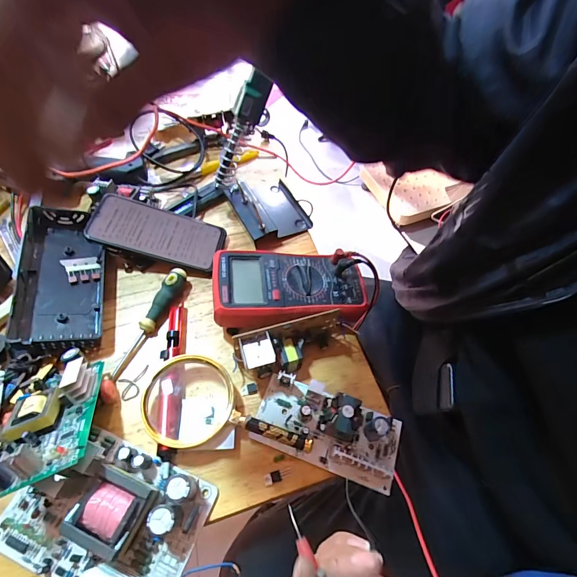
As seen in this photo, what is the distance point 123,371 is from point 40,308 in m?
0.121

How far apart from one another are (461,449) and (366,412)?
0.482 ft

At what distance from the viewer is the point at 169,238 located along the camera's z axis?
430 millimetres

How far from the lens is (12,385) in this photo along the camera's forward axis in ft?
1.096

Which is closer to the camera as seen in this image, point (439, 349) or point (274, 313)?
point (274, 313)

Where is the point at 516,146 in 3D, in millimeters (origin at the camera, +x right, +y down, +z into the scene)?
(145, -90, 212)

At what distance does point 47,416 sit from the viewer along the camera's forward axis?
0.894 ft

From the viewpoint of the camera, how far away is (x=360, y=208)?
130.1cm

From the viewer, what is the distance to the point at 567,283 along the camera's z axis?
220 mm

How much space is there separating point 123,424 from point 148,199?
293 mm

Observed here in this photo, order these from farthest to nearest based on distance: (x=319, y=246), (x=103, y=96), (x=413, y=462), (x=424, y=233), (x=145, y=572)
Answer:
1. (x=319, y=246)
2. (x=424, y=233)
3. (x=413, y=462)
4. (x=145, y=572)
5. (x=103, y=96)

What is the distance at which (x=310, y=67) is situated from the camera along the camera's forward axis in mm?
198

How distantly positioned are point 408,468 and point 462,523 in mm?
74

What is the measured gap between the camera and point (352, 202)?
4.159 ft

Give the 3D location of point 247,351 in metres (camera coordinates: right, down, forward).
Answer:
(-0.042, 0.064, 0.334)

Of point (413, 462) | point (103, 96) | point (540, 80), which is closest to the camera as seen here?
point (103, 96)

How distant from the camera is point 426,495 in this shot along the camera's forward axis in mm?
390

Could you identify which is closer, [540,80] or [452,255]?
[540,80]

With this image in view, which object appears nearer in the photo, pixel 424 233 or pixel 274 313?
pixel 274 313

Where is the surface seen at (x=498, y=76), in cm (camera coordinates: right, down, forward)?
(13.6, -13.7, 21.6)

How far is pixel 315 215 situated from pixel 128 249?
96.3 centimetres

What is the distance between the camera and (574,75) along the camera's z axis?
17.6 centimetres

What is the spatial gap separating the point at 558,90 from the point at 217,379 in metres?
0.358
